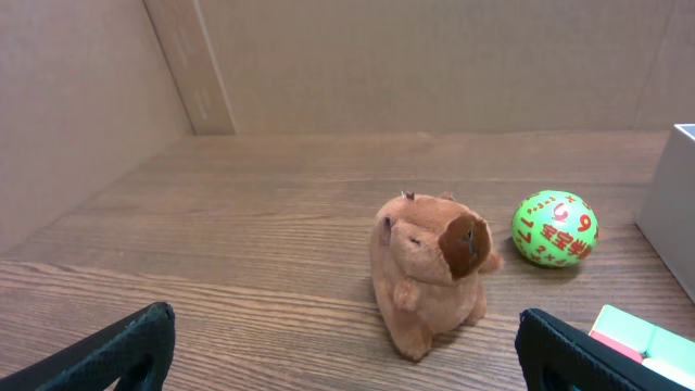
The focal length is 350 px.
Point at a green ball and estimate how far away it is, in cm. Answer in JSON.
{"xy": [554, 229], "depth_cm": 27.8}
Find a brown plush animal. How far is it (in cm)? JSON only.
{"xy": [433, 269], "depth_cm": 21.4}
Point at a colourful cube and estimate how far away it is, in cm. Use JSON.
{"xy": [651, 339], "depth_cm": 19.5}
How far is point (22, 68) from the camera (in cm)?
44.8
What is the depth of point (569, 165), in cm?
45.2
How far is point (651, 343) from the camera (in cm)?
19.2
